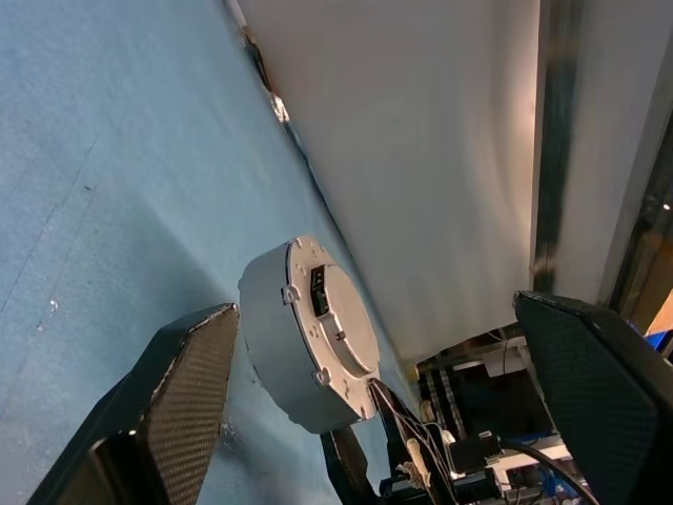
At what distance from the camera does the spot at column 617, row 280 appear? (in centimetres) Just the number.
82.9

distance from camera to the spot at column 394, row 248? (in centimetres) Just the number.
79.9

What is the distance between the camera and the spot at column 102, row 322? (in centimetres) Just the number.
16.1

